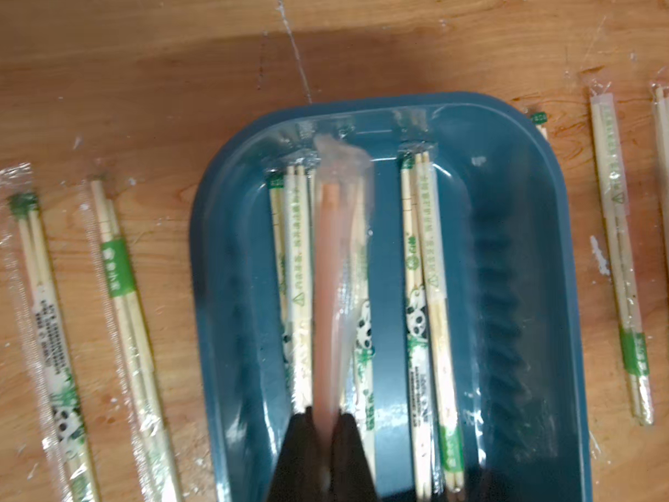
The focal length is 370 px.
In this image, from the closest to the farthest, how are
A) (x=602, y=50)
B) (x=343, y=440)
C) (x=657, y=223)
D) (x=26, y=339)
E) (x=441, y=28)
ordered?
(x=343, y=440)
(x=26, y=339)
(x=441, y=28)
(x=602, y=50)
(x=657, y=223)

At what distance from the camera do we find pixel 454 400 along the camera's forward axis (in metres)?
0.232

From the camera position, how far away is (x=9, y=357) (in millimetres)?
187

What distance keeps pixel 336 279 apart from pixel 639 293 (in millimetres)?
270

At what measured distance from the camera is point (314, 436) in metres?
0.085

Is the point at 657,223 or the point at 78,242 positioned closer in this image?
the point at 78,242

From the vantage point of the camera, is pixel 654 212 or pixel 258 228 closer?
pixel 258 228

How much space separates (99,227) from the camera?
0.189 meters

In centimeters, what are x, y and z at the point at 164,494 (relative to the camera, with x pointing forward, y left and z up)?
(20.7, 9.4, -12.4)

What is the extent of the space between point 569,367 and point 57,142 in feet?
0.895

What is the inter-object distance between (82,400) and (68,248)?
0.076 metres

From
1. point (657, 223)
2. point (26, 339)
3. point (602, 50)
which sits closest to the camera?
point (26, 339)

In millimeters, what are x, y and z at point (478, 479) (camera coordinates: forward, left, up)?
(245, -89, -132)

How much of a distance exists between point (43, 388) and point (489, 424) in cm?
25.5

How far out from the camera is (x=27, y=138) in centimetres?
17.8

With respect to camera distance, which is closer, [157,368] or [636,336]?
[157,368]

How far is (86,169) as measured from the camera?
0.186m

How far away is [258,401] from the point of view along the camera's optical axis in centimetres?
20.7

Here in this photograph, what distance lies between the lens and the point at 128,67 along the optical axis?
0.184m

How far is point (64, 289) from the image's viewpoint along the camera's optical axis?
19.0 cm

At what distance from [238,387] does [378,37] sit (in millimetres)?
193

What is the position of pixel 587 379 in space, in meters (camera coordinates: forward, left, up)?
(0.258, -0.166, -0.078)

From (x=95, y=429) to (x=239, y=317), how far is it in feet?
0.320
